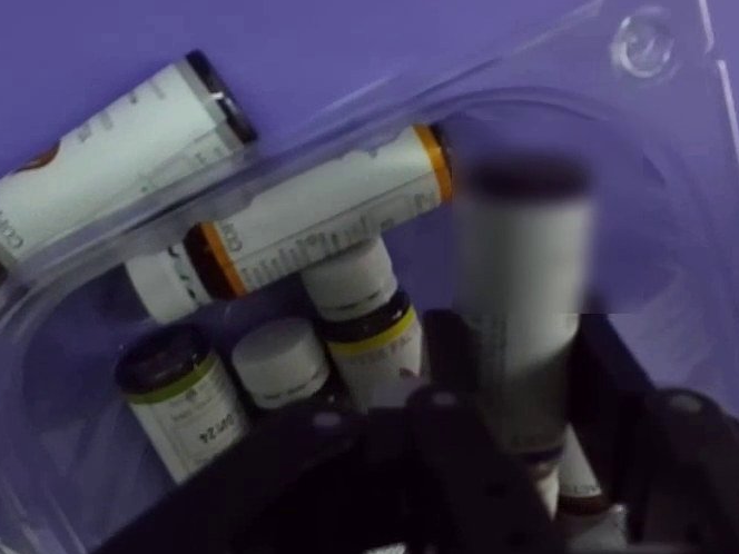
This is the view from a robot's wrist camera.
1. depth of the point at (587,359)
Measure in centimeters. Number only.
15.5
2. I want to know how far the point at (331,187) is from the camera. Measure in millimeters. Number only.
177
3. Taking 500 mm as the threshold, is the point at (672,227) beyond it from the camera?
No.
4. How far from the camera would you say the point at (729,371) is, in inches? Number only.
10.1
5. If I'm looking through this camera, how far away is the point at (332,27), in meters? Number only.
0.189
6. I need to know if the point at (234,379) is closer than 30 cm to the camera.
Yes.
